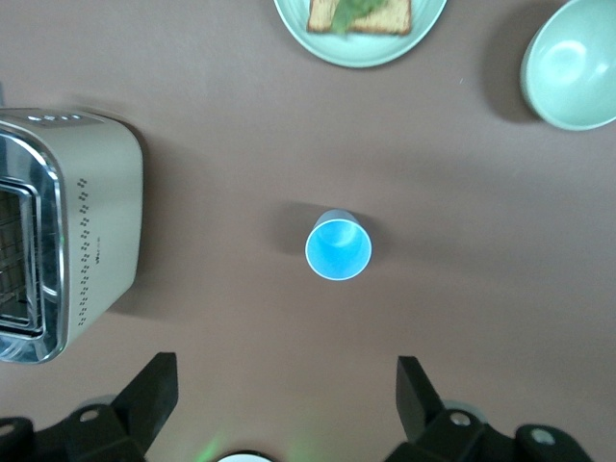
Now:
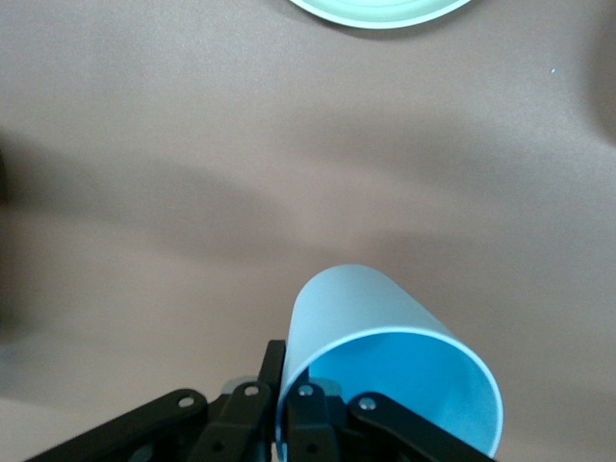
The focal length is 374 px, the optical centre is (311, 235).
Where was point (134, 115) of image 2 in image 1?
[227, 121]
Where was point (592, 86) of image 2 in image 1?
[484, 89]
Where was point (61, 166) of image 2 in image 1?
[182, 153]
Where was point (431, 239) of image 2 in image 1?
[404, 185]
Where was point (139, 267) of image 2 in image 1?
[226, 214]
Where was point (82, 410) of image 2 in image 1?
[183, 321]
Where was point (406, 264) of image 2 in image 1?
[390, 202]
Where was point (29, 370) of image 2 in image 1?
[151, 292]
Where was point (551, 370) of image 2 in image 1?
[490, 270]
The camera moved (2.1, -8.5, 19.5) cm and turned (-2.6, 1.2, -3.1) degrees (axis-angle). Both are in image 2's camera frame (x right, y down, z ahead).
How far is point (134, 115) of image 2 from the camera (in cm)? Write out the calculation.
Match in image 1: (227, 121)
Lens distortion: small
Corrected for the turn = (227, 121) rotated by (2.6, -1.2, 3.1) degrees = (224, 97)
Disparity in x = 224 - 134 = 90 px
Pixels from centre = 224 - 311 = -87 px
Depth = (focal length × move right - pixels from centre × move ahead) / disparity = (374 × 2.1 - (-87) × 19.5) / 90 = (785.4 - (-1696.5)) / 90 = 2481.9 / 90 = 27.6 cm
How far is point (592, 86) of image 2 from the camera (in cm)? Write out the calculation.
Match in image 1: (484, 89)
Lens distortion: small
Corrected for the turn = (484, 89) rotated by (2.6, -1.2, 3.1) degrees = (486, 80)
Disparity in x = 486 - 592 = -106 px
Pixels from centre = 486 - 311 = 175 px
Depth = (focal length × move right - pixels from centre × move ahead) / disparity = (374 × 2.1 - 175 × 19.5) / (-106) = (785.4 - 3412.5) / (-106) = -2627.1 / (-106) = 24.8 cm
